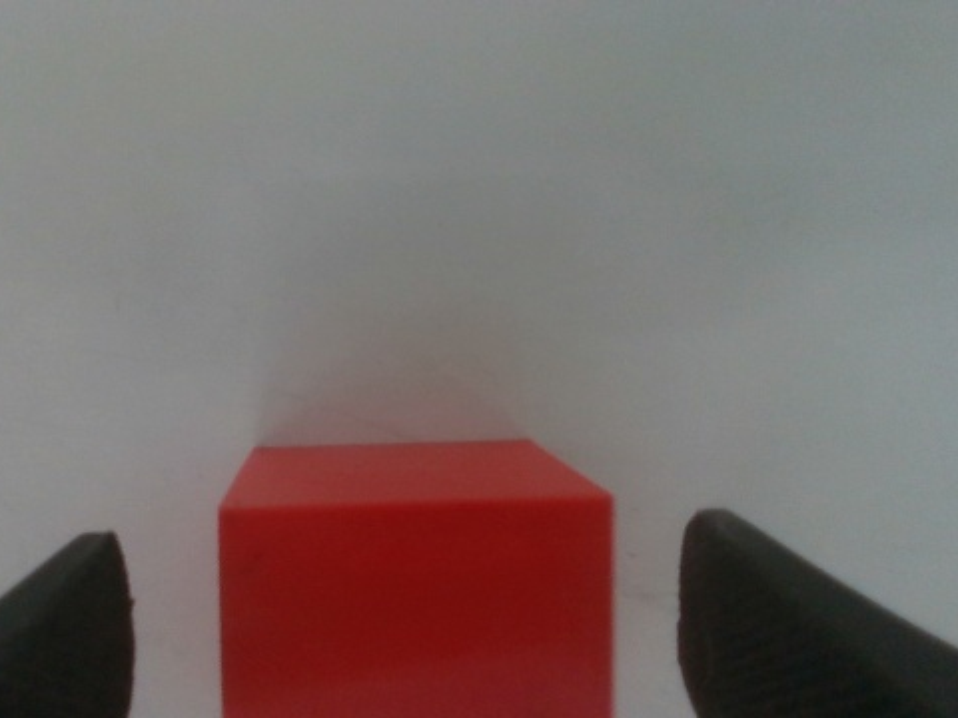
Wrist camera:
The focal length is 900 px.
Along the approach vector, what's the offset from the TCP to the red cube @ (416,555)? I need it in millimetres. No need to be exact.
Still 6 mm.
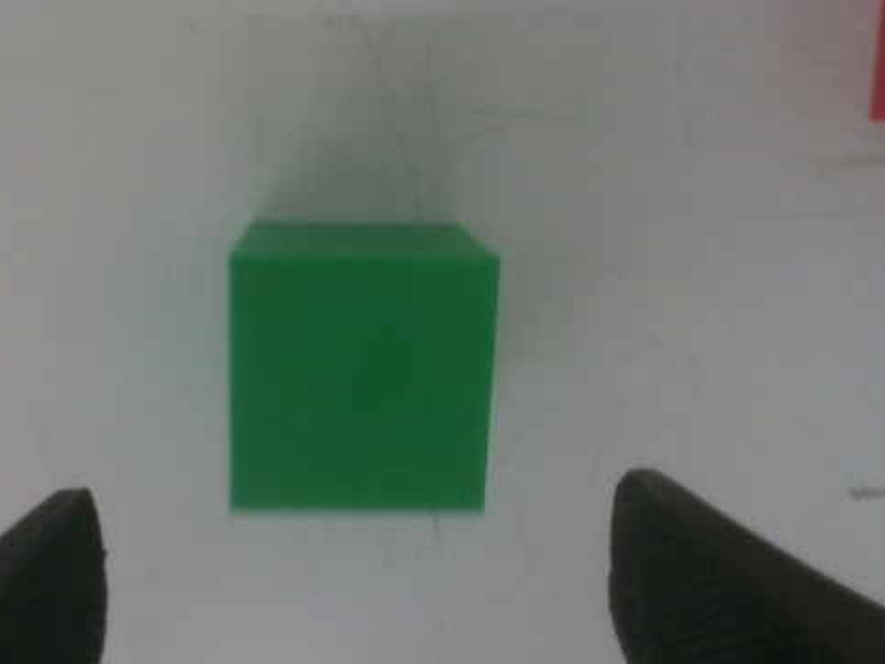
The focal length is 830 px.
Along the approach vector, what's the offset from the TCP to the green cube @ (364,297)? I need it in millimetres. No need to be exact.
Still 44 mm.
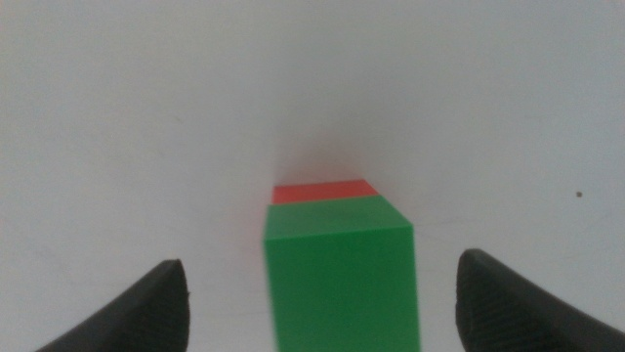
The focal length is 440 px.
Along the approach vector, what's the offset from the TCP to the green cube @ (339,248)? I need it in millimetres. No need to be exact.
Still 19 mm.
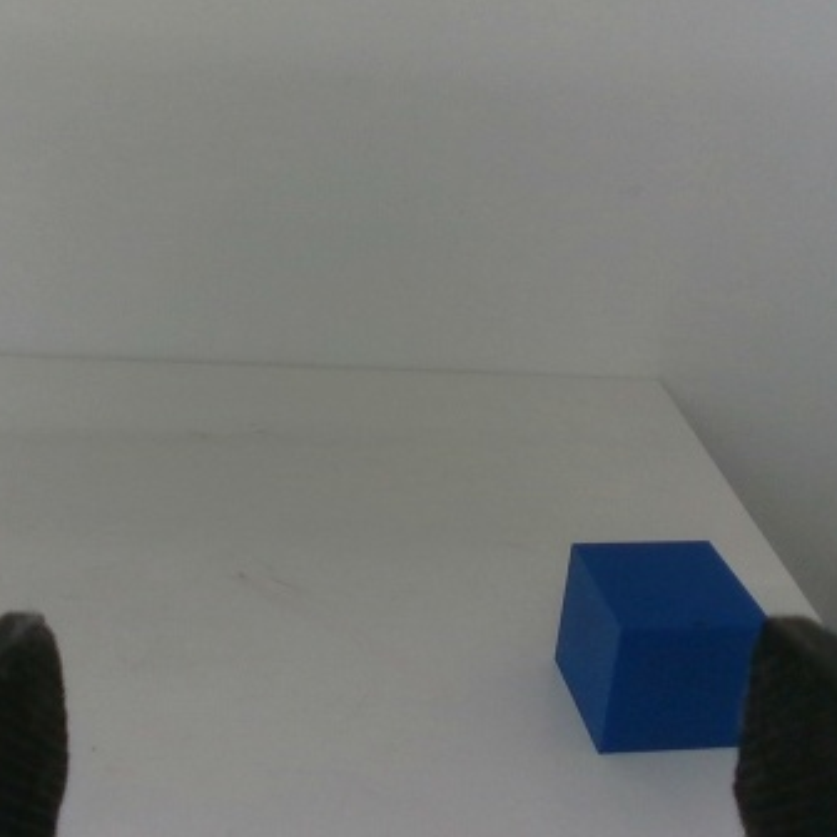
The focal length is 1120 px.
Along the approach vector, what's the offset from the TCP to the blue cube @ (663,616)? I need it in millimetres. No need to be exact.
Still 213 mm.
